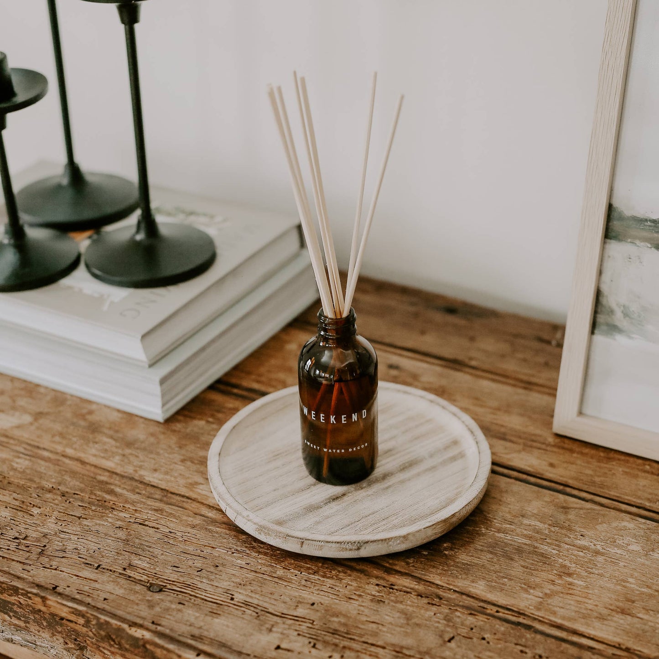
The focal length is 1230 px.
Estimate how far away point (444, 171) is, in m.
0.966
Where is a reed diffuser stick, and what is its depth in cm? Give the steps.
Position in the image: (319, 194)
Opposite edges: (295, 75), (339, 316)
Span in the image = sqrt((339 - 295)**2 + (316 - 75)**2) = 245 px
True span ~ 14.2 cm
Distance from the camera = focal length * true span / span in the image = 1230 * 14.2 / 245 = 71.3 cm
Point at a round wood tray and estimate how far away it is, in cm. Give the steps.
Position in the image: (364, 509)
Opposite edges: (210, 483), (489, 471)
Span in the image = sqrt((489 - 210)**2 + (483 - 471)**2) = 279 px
True span ~ 17.7 cm
Distance from the camera = focal length * true span / span in the image = 1230 * 17.7 / 279 = 78.0 cm
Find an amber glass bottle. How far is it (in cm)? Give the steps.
Position in the image: (339, 402)
Opposite edges: (336, 318), (340, 484)
Span in the image = sqrt((340 - 336)**2 + (484 - 318)**2) = 166 px
True span ~ 10.2 cm
Distance from the camera = focal length * true span / span in the image = 1230 * 10.2 / 166 = 75.6 cm
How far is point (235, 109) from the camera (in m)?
1.036
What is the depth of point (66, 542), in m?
0.750
